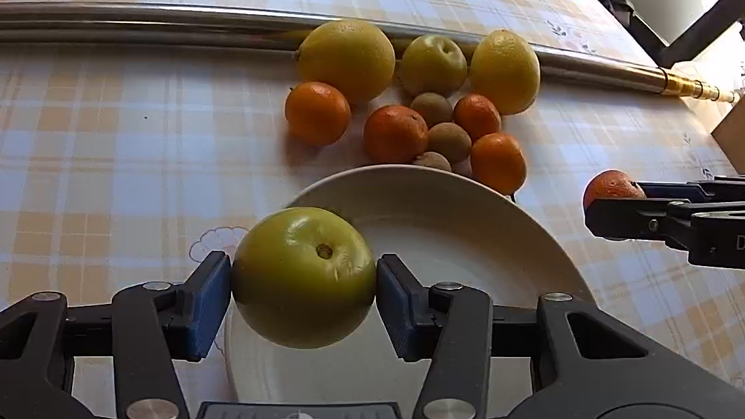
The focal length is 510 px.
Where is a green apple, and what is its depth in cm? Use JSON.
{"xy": [304, 271], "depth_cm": 13.5}
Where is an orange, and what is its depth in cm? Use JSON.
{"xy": [315, 110], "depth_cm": 28.5}
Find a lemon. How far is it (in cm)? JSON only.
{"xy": [349, 54], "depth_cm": 29.8}
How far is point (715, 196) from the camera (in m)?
0.204
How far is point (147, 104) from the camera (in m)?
0.294
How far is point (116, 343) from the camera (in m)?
0.078
